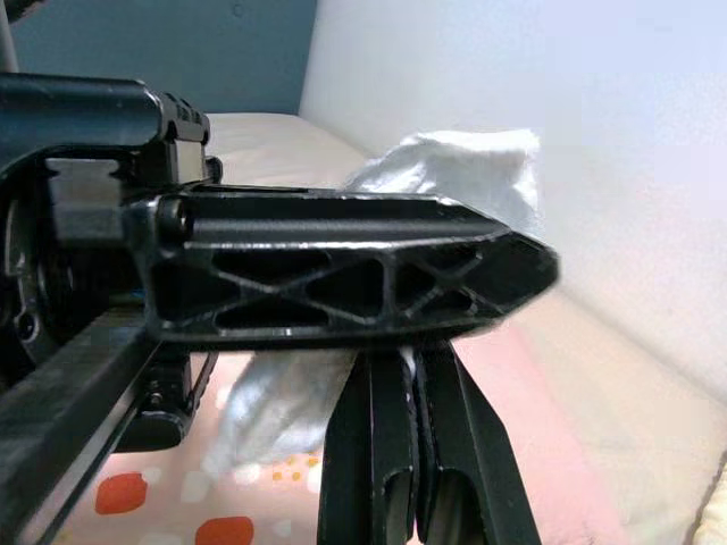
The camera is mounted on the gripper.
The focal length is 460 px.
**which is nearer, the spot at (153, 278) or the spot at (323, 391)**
The spot at (153, 278)

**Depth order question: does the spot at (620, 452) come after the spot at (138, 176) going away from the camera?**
Yes

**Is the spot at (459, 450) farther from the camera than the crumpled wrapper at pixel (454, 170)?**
No

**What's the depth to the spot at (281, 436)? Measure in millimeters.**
103 millimeters

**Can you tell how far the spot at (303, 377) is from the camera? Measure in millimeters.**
96 millimeters

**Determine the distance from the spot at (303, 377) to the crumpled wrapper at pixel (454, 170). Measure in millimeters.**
52 millimeters

